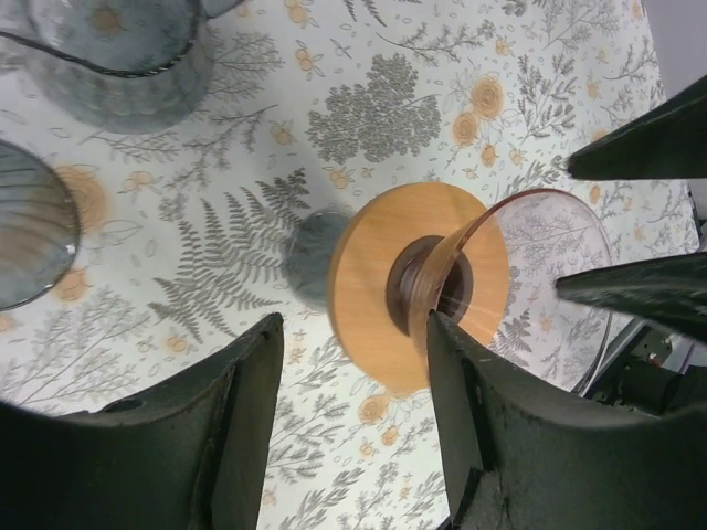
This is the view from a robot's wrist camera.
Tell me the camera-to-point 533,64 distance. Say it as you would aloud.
Forty-four centimetres
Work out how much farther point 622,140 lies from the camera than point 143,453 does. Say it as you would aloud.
Twelve centimetres
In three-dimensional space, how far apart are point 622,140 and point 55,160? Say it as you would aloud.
Thirty-two centimetres
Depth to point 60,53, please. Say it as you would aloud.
Twenty centimetres
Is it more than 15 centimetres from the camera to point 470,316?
Yes
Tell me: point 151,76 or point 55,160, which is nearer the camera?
Point 151,76
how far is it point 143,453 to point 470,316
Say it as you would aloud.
Twenty-three centimetres
